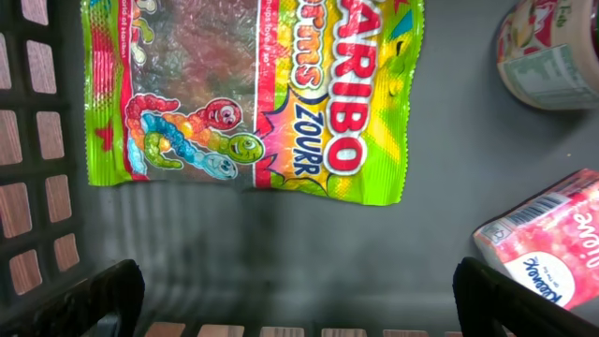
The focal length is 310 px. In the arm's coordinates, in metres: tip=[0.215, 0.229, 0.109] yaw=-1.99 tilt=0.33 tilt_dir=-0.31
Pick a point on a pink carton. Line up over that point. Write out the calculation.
Pink carton: pixel (548, 253)
Spot straight below the gripper: (304, 208)
Offset right in the image ≈ 0.127 m
Offset up in the image ≈ -0.016 m
Image right, in the arm's axes = (cos(yaw), sin(yaw)) = (cos(-1.99), sin(-1.99)) = (-0.407, -0.913)
Image up, in the arm's axes = (-sin(yaw), cos(yaw)) = (0.913, -0.407)
Move = offset right · image right + offset up · image up = 0.127 · (-0.407, -0.913) + (-0.016) · (0.913, -0.407) = (-0.066, -0.109) m
Goal = tip + move = (0.215, 0.229) + (-0.066, -0.109) = (0.149, 0.120) m
Distance to move = √((-0.066)² + (-0.109)²) = 0.127 m
Already lined up (within 0.02 m)? 0.127 ≥ 0.02, so no
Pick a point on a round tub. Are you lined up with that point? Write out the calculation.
Round tub: pixel (553, 47)
Spot straight below the gripper: (304, 208)
Offset right in the image ≈ 0.101 m
Offset up in the image ≈ 0.081 m
Image right, in the arm's axes = (cos(yaw), sin(yaw)) = (cos(-1.99), sin(-1.99)) = (-0.407, -0.913)
Image up, in the arm's axes = (-sin(yaw), cos(yaw)) = (0.913, -0.407)
Move = offset right · image right + offset up · image up = 0.101 · (-0.407, -0.913) + 0.081 · (0.913, -0.407) = (0.033, -0.125) m
Goal = tip + move = (0.215, 0.229) + (0.033, -0.125) = (0.248, 0.104) m
Distance to move = √(0.033² + (-0.125)²) = 0.129 m
Lined up (within 0.02 m)? 0.129 ≥ 0.02, so no
